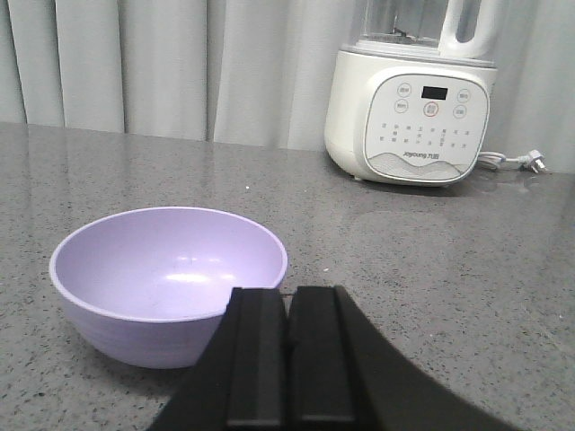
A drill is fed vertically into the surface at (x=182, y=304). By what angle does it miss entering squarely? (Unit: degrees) 7
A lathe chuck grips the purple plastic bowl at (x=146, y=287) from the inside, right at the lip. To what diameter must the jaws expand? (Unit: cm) 12.8
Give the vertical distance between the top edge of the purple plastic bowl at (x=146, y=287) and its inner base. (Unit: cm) 4.7
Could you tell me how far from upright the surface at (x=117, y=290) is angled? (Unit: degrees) 50
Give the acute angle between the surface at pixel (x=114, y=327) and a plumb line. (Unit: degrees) 14
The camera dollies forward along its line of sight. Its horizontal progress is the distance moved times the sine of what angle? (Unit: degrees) 67
